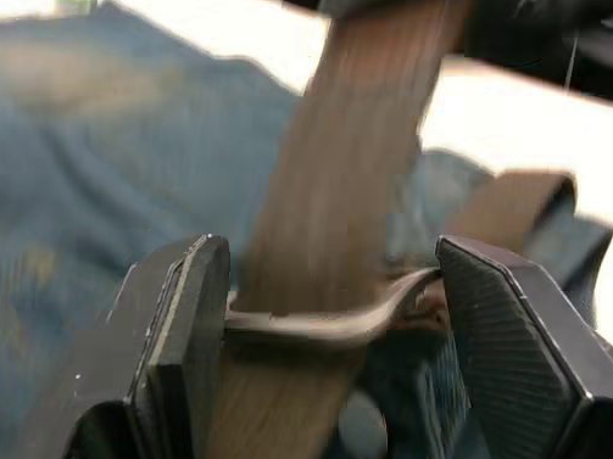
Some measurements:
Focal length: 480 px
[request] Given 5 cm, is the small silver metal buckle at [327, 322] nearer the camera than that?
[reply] no
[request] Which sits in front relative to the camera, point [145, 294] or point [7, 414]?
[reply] point [145, 294]
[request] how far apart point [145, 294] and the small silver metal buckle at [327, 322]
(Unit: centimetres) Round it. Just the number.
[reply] 4
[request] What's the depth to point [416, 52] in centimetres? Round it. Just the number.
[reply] 11
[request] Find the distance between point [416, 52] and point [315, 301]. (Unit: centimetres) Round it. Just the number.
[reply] 6
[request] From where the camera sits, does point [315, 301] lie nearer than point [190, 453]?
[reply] no
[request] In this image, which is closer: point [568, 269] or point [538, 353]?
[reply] point [538, 353]
